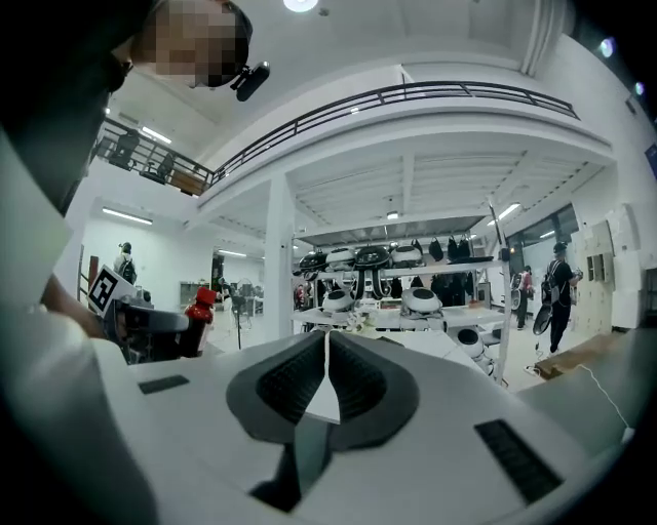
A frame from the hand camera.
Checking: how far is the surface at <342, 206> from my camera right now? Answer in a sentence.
The depth at the surface at <342, 206> is 304 centimeters.

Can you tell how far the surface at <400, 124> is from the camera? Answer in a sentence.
In camera coordinates, the surface at <400, 124> has a depth of 115 centimeters.

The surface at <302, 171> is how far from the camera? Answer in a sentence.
The z-distance from the camera to the surface at <302, 171> is 165 centimeters.

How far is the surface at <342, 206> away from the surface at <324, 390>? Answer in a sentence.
The surface at <342, 206> and the surface at <324, 390> are 303 centimeters apart.

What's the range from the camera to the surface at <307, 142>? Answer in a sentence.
The camera's distance to the surface at <307, 142> comes out to 150 centimeters.

